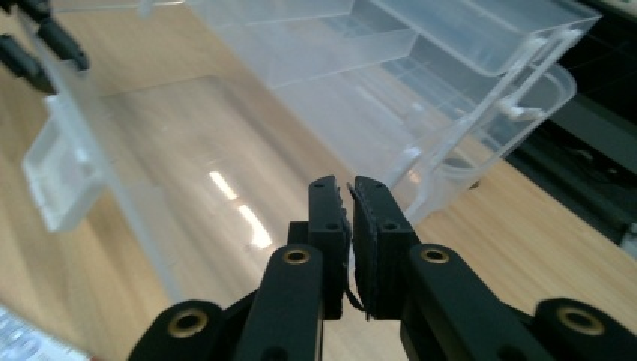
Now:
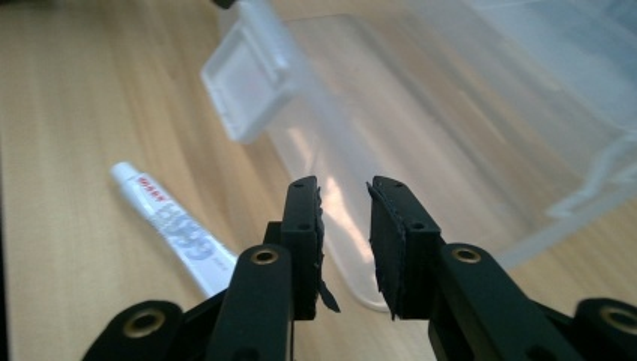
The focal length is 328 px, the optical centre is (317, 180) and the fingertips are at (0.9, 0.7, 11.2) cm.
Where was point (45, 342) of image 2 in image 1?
out of view
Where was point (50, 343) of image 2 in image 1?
out of view
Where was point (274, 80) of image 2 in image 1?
[81, 172]
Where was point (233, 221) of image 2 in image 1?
[73, 307]
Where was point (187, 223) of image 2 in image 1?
[5, 324]
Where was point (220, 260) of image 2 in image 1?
[48, 357]
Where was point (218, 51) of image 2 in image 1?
[38, 141]
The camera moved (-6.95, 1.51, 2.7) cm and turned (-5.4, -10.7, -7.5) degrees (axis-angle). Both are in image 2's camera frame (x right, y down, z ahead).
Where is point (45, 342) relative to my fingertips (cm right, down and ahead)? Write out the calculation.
In image 1: out of view, so can't triangulate
Estimated depth ≈ 16.7 cm
Right of the camera ≈ -14.0 cm
Down from the camera ≈ 8.3 cm
Offset = (right, down, depth) - fingertips = (-14.0, 8.3, 16.7) - (0.9, 0.7, 11.2) = (-14.9, 7.6, 5.5) cm
Would closing now pinch that exact spot? no
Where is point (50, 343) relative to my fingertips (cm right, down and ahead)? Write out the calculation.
In image 1: out of view, so can't triangulate
Estimated depth ≈ 16.7 cm
Right of the camera ≈ -13.8 cm
Down from the camera ≈ 8.4 cm
Offset = (right, down, depth) - fingertips = (-13.8, 8.4, 16.7) - (0.9, 0.7, 11.2) = (-14.7, 7.7, 5.5) cm
Would closing now pinch that exact spot? no
